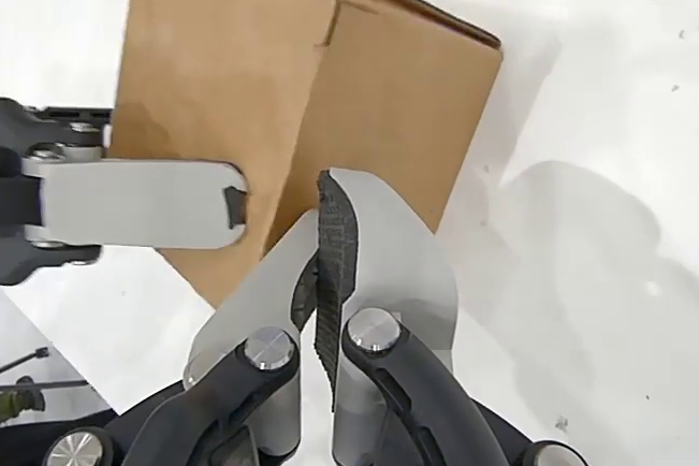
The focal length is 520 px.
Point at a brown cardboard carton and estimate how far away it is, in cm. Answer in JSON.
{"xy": [288, 69], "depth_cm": 11.4}
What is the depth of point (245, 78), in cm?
12.2
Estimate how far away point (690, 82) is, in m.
0.122
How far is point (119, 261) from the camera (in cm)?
33.5
